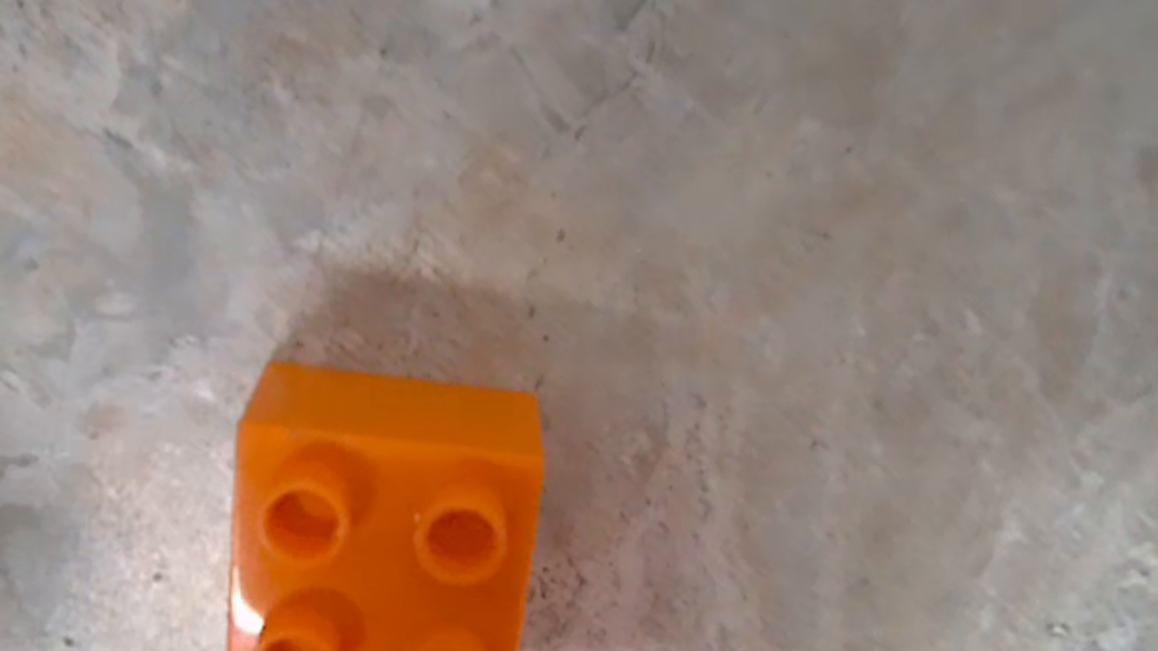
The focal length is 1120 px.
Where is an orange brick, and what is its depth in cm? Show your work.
Position in the image: (383, 473)
Edge pixels: (233, 594), (520, 620)
Apparent size = sqrt((520 - 233)**2 + (620 - 594)**2) = 288 px
True size ~ 3.0 cm
Depth = focal length * true size / apparent size = 1120 * 3.0 / 288 = 11.7 cm
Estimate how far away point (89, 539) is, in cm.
14.0
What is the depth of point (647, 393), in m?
0.14
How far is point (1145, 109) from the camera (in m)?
0.13
